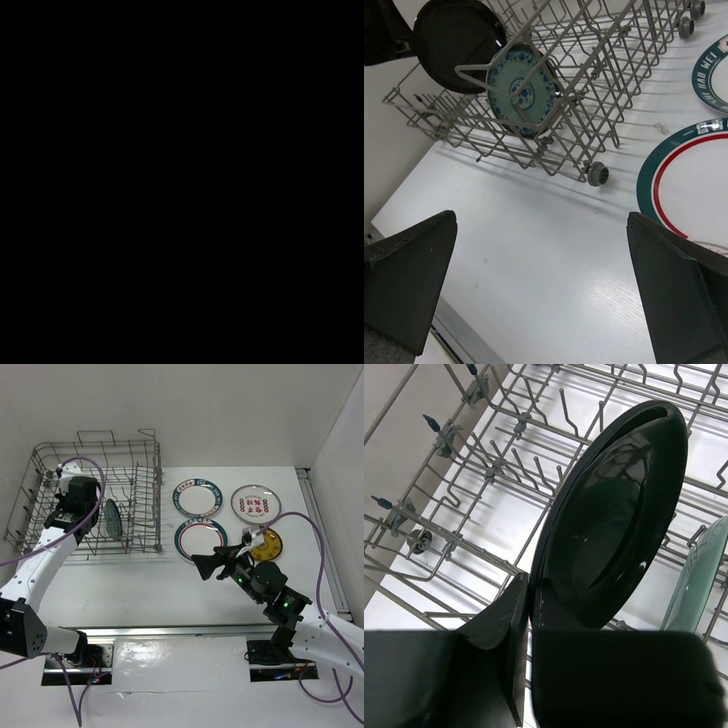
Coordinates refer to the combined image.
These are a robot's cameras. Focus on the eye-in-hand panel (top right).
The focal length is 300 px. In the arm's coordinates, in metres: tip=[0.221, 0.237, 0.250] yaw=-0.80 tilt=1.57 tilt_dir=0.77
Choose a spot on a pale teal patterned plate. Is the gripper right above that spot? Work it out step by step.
Pale teal patterned plate: at (522, 87)
Spot straight below the gripper: (654, 325)
Error right in the picture ~ -0.041 m
Error up in the picture ~ 0.176 m
Picture right, in the arm's axes = (cos(yaw), sin(yaw)) = (cos(-0.80), sin(-0.80)) = (0.697, -0.717)
Picture up, in the arm's axes = (-sin(yaw), cos(yaw)) = (0.717, 0.697)
Move = error right * picture right + error up * picture up = -0.041 * (0.697, -0.717) + 0.176 * (0.717, 0.697) = (0.098, 0.152) m
Target = tip + move = (0.221, 0.237) + (0.098, 0.152) = (0.319, 0.389) m
Length of the move = sqrt(0.098**2 + 0.152**2) = 0.181 m
Lined up (within 0.02 m)? 0.181 >= 0.02, so no
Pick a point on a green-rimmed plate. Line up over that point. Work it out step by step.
Green-rimmed plate: at (727, 190)
Spot straight below the gripper: (654, 325)
Error right in the picture ~ 0.115 m
Error up in the picture ~ 0.131 m
Picture right, in the arm's axes = (cos(yaw), sin(yaw)) = (cos(-0.80), sin(-0.80)) = (0.697, -0.717)
Picture up, in the arm's axes = (-sin(yaw), cos(yaw)) = (0.717, 0.697)
Move = error right * picture right + error up * picture up = 0.115 * (0.697, -0.717) + 0.131 * (0.717, 0.697) = (0.174, 0.009) m
Target = tip + move = (0.221, 0.237) + (0.174, 0.009) = (0.395, 0.246) m
Length of the move = sqrt(0.174**2 + 0.009**2) = 0.174 m
Lined up before the move (within 0.02 m)? 0.174 >= 0.02, so no
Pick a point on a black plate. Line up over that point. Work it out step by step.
Black plate: at (458, 42)
Spot straight below the gripper: (654, 325)
Error right in the picture ~ -0.171 m
Error up in the picture ~ 0.385 m
Picture right, in the arm's axes = (cos(yaw), sin(yaw)) = (cos(-0.80), sin(-0.80)) = (0.697, -0.717)
Picture up, in the arm's axes = (-sin(yaw), cos(yaw)) = (0.717, 0.697)
Move = error right * picture right + error up * picture up = -0.171 * (0.697, -0.717) + 0.385 * (0.717, 0.697) = (0.157, 0.391) m
Target = tip + move = (0.221, 0.237) + (0.157, 0.391) = (0.378, 0.628) m
Length of the move = sqrt(0.157**2 + 0.391**2) = 0.421 m
Lined up before the move (within 0.02 m)? 0.421 >= 0.02, so no
